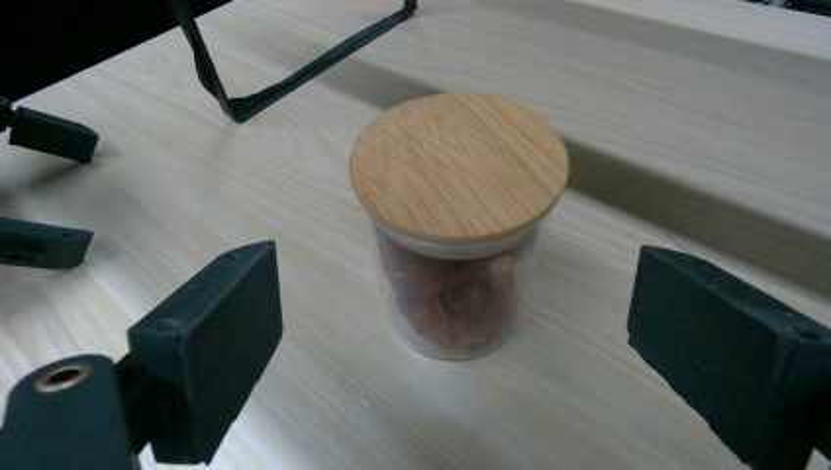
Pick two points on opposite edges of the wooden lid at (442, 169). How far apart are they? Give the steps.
Real span ≈ 6.4 cm
Edges: (351, 169), (567, 169)
Span in the image = 567 - 351 = 216 px
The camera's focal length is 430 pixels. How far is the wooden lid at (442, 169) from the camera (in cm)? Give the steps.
Depth = focal length · real span / span in the image = 430 · 6.4 / 216 = 12.7 cm
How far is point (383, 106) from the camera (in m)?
0.300
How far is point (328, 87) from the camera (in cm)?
32.0
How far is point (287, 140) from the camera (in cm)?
28.3
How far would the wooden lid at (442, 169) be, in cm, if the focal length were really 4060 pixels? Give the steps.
Depth = focal length · real span / span in the image = 4060 · 6.4 / 216 = 120.3 cm
